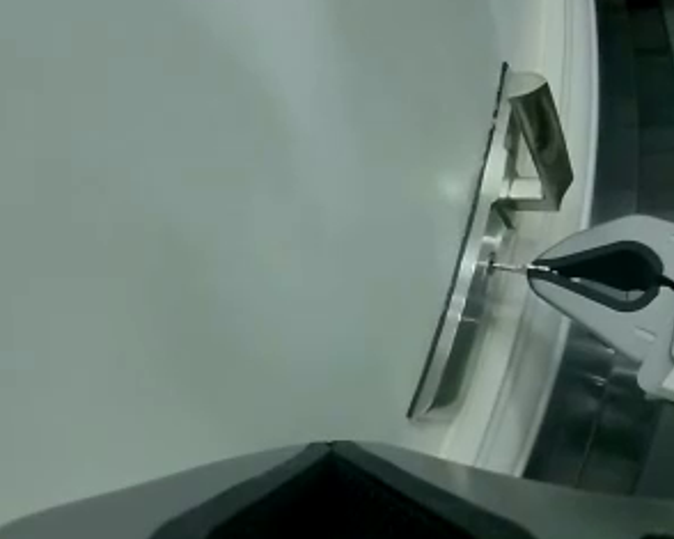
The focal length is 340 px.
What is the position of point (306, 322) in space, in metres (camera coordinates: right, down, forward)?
(-0.015, 0.025, 0.162)

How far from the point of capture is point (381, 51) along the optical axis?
0.175 meters

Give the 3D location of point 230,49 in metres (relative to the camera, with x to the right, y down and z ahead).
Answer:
(-0.040, -0.084, 0.116)

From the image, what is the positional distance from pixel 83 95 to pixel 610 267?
30.7 centimetres

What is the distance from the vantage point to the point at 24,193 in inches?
3.05

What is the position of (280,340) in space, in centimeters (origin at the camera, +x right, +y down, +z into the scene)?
(-2.5, 3.2, 15.2)

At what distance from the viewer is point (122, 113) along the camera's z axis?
0.094m

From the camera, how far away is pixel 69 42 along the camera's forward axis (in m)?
0.078

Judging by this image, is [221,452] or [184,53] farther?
[221,452]

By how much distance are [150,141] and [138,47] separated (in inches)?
1.27

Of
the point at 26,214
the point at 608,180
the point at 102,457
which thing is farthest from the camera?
the point at 608,180

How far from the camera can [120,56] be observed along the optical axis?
0.090 m

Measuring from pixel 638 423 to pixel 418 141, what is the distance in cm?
64.3

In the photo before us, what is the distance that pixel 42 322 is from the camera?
8.5cm

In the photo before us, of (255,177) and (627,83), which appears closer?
(255,177)

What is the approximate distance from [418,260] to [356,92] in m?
0.111

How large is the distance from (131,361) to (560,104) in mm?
480

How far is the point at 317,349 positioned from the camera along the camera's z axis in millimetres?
169

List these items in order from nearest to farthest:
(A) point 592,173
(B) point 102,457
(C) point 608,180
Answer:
1. (B) point 102,457
2. (A) point 592,173
3. (C) point 608,180

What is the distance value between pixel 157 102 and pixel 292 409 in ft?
0.473

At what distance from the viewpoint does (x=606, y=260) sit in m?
0.212

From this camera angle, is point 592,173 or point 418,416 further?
point 592,173

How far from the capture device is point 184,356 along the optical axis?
12.0cm
